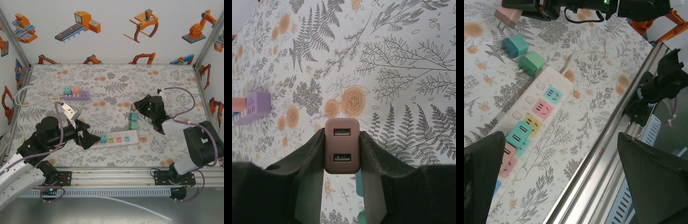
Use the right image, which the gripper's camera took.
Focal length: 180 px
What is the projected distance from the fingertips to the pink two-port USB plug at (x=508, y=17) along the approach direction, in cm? 29.9cm
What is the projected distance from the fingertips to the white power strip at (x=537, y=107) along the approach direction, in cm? 15.5cm
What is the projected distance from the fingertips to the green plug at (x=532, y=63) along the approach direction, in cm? 25.6cm
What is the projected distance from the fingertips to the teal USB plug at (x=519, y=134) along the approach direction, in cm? 7.1cm
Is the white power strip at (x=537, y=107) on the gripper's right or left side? left
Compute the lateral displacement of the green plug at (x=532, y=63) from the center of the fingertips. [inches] 2.5in to the left
